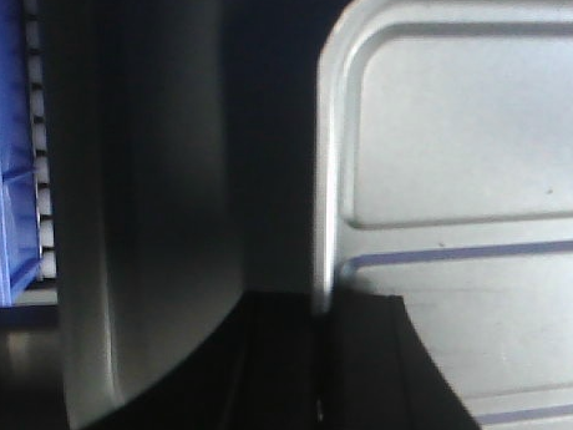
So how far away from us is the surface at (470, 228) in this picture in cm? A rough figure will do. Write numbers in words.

Thirteen centimetres.

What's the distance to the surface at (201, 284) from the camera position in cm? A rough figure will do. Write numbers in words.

Eighteen centimetres.

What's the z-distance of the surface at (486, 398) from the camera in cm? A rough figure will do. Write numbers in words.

Fourteen centimetres.

